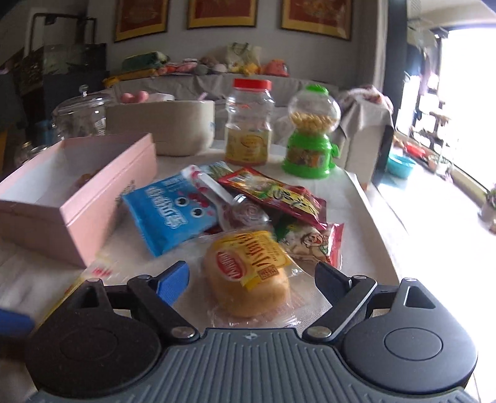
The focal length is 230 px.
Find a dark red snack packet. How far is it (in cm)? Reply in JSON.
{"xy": [297, 202], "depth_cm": 24.6}
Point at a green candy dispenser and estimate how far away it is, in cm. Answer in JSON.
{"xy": [314, 112], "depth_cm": 33.0}
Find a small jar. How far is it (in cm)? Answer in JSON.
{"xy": [250, 104], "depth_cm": 34.4}
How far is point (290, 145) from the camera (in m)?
0.369
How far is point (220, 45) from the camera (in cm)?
178.3
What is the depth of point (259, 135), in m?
0.365
